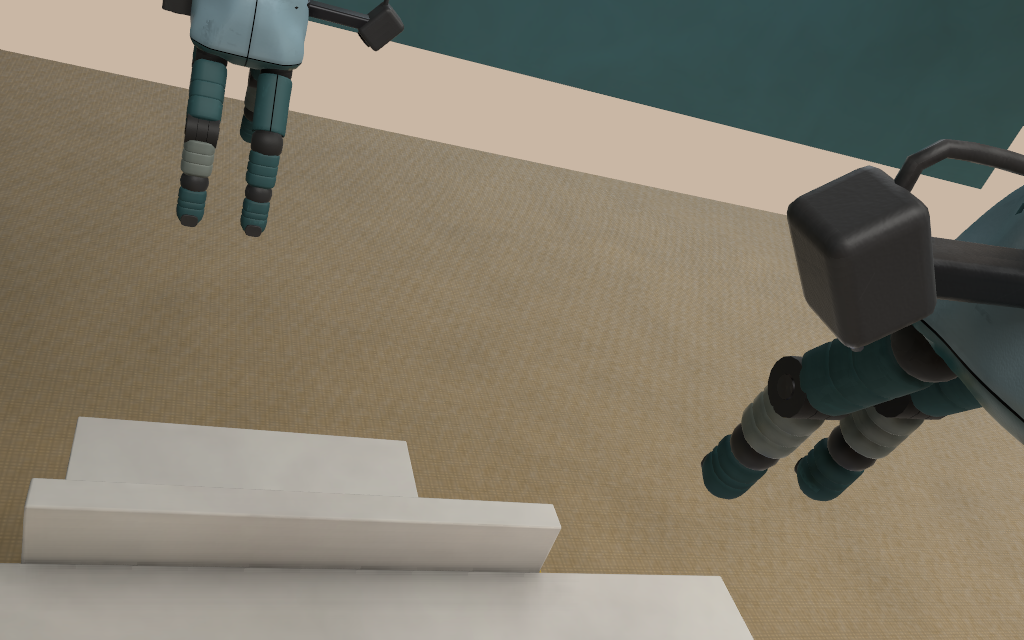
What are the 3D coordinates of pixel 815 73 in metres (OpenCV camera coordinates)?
(1.367, -1.111, 3.995)

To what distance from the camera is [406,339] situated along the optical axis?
1820mm

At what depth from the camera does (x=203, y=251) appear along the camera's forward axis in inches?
72.59

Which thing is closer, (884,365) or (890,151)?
(884,365)

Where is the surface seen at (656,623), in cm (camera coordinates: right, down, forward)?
(11.2, 23.5, 68.7)

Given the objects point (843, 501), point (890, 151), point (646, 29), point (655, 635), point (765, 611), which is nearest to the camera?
point (655, 635)

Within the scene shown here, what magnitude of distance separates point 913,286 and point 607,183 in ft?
9.301

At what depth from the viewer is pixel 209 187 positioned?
2068 millimetres

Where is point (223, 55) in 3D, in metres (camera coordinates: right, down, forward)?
(-0.166, -0.152, 0.510)

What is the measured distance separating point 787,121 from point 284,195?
2749 mm

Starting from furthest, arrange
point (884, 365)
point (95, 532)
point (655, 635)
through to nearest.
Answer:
point (655, 635) → point (95, 532) → point (884, 365)

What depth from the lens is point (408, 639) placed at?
0.601m

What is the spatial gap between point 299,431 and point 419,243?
788 mm

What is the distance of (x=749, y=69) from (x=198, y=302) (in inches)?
116.18

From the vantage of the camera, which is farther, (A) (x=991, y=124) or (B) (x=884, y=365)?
(A) (x=991, y=124)

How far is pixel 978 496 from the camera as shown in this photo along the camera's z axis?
204.8 cm

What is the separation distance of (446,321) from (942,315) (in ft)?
5.730

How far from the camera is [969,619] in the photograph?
65.55 inches

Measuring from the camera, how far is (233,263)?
1.843 meters

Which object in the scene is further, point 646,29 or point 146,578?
point 646,29

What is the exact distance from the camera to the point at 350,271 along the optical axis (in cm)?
196.6

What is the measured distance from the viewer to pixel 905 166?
145mm

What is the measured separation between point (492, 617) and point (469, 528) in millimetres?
66
